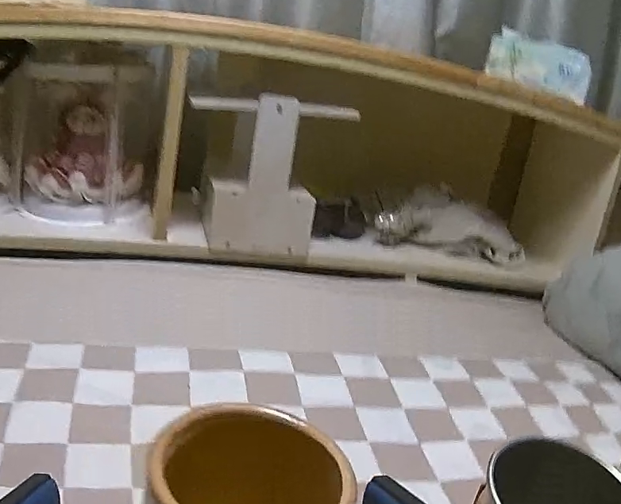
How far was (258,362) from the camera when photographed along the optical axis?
45.1 centimetres

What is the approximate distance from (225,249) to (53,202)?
0.24 m

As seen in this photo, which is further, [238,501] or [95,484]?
[95,484]

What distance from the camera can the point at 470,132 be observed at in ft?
3.49

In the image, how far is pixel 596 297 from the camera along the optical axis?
0.76 m

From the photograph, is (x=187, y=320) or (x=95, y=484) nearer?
(x=95, y=484)

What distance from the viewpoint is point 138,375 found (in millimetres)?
403

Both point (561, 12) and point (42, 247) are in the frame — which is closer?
point (42, 247)

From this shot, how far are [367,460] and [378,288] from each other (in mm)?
408

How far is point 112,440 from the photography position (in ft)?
1.10

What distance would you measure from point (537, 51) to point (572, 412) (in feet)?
2.16

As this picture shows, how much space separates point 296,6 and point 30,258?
61.0 centimetres

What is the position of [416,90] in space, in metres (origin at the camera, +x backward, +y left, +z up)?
(-1.005, -0.190, 0.283)

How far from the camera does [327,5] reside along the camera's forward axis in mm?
970

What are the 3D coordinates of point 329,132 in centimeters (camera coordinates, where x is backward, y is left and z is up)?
(-98.4, -3.5, 20.1)

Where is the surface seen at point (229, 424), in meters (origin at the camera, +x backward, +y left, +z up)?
(-0.206, 0.029, -0.062)

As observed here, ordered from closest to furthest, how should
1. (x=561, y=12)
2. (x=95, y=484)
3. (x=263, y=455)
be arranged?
(x=263, y=455) → (x=95, y=484) → (x=561, y=12)

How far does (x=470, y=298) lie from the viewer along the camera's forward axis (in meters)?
0.82

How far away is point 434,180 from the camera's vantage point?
107.6 cm

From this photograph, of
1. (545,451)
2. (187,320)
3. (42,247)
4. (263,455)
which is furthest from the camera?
(42,247)

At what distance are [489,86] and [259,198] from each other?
1.131ft

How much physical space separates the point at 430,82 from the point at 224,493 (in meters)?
0.63

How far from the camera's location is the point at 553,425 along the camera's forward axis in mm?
450
